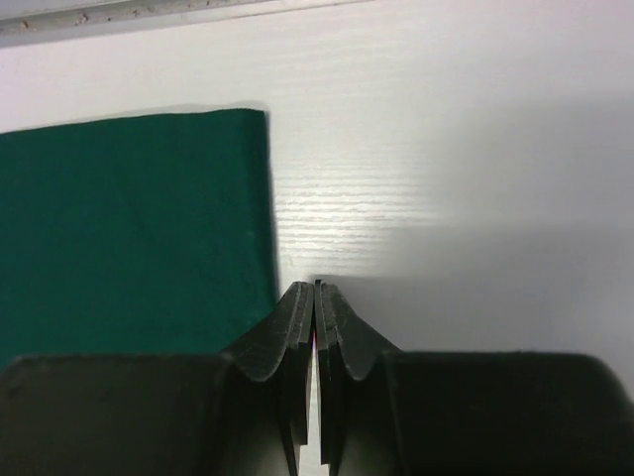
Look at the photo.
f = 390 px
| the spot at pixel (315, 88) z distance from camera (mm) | 142 |
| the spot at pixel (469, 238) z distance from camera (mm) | 130 |
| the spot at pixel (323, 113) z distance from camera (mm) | 142 |
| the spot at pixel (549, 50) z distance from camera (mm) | 119 |
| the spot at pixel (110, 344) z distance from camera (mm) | 179 |
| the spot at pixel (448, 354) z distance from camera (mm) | 34 |
